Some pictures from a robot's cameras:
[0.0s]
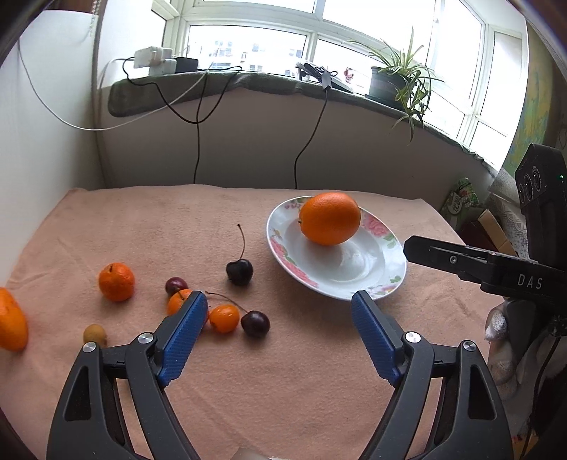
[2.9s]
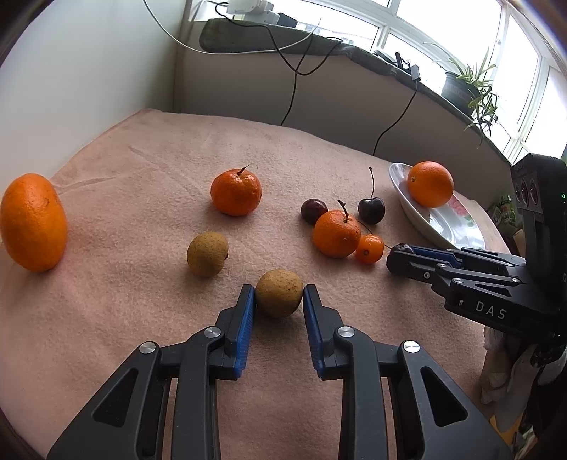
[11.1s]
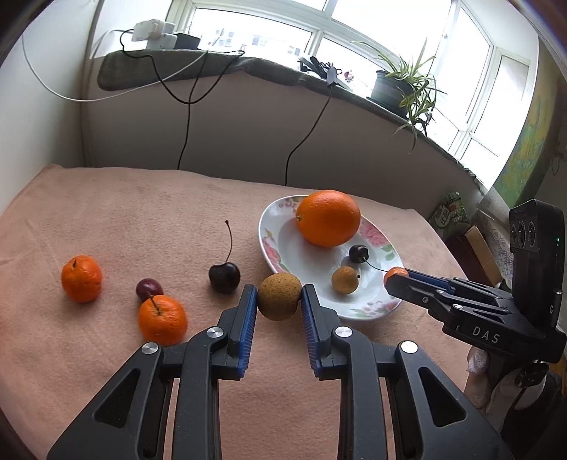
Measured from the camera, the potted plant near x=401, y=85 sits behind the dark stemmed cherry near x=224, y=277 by 21.6cm.
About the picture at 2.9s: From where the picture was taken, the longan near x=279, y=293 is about 10.9cm away.
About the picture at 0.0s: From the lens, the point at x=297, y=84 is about 37.9cm away.
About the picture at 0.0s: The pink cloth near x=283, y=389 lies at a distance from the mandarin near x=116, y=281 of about 17.6cm.
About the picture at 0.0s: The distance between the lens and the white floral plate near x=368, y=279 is 23.3cm.
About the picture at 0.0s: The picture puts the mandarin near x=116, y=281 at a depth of 16.0cm.
